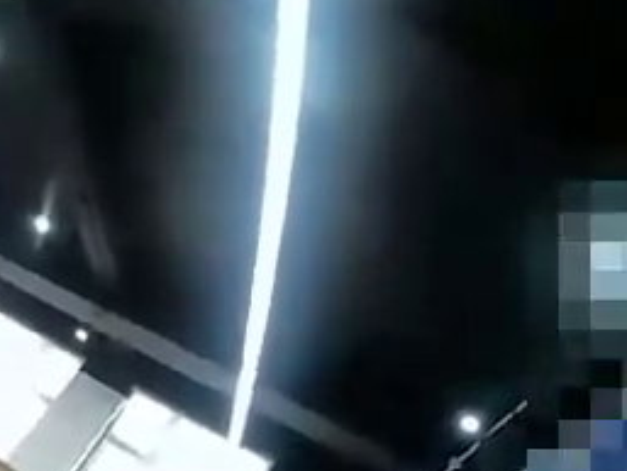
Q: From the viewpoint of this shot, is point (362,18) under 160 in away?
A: Yes.
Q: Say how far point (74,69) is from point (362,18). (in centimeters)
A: 166.4 cm.
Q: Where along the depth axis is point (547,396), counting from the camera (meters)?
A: 3.102 m.
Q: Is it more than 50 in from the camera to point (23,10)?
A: Yes.
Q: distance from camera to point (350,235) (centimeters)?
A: 293.4 cm.
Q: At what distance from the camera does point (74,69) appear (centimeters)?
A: 266.1 cm.
